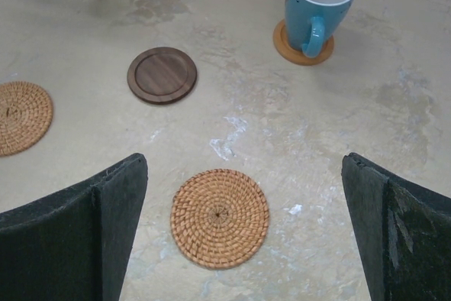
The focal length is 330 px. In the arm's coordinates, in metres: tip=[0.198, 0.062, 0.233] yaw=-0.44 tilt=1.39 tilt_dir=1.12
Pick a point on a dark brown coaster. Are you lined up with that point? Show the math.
Dark brown coaster: pixel (162, 73)
Spot straight below the gripper: (235, 241)
Gap right in the picture ~ -0.099 m
Gap up in the picture ~ 0.209 m
Picture right, in the arm's axes = (cos(yaw), sin(yaw)) = (cos(-0.44), sin(-0.44)) = (0.905, -0.426)
Picture up, in the arm's axes = (-sin(yaw), cos(yaw)) = (0.426, 0.905)
Move = gap right * picture right + gap up * picture up = -0.099 * (0.905, -0.426) + 0.209 * (0.426, 0.905) = (-0.001, 0.231) m
Goal = tip + move = (0.198, 0.062) + (-0.001, 0.231) = (0.197, 0.293) m
Distance to move = sqrt((-0.001)**2 + 0.231**2) = 0.231 m
Lined up (within 0.02 m)? 0.231 >= 0.02, so no
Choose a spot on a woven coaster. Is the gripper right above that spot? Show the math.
Woven coaster: pixel (220, 208)
Spot straight below the gripper: (235, 241)
Gap right in the picture ~ -0.016 m
Gap up in the picture ~ 0.034 m
Picture right, in the arm's axes = (cos(yaw), sin(yaw)) = (cos(-0.44), sin(-0.44)) = (0.905, -0.426)
Picture up, in the arm's axes = (-sin(yaw), cos(yaw)) = (0.426, 0.905)
Move = gap right * picture right + gap up * picture up = -0.016 * (0.905, -0.426) + 0.034 * (0.426, 0.905) = (0.000, 0.038) m
Goal = tip + move = (0.198, 0.062) + (0.000, 0.038) = (0.198, 0.100) m
Distance to move = sqrt(0.000**2 + 0.038**2) = 0.038 m
Lined up (within 0.02 m)? 0.038 >= 0.02, so no
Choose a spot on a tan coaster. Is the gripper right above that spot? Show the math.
Tan coaster: pixel (9, 115)
Spot straight below the gripper: (235, 241)
Gap right in the picture ~ -0.274 m
Gap up in the picture ~ 0.140 m
Picture right, in the arm's axes = (cos(yaw), sin(yaw)) = (cos(-0.44), sin(-0.44)) = (0.905, -0.426)
Picture up, in the arm's axes = (-sin(yaw), cos(yaw)) = (0.426, 0.905)
Move = gap right * picture right + gap up * picture up = -0.274 * (0.905, -0.426) + 0.140 * (0.426, 0.905) = (-0.188, 0.243) m
Goal = tip + move = (0.198, 0.062) + (-0.188, 0.243) = (0.010, 0.305) m
Distance to move = sqrt((-0.188)**2 + 0.243**2) = 0.307 m
Lined up (within 0.02 m)? 0.307 >= 0.02, so no
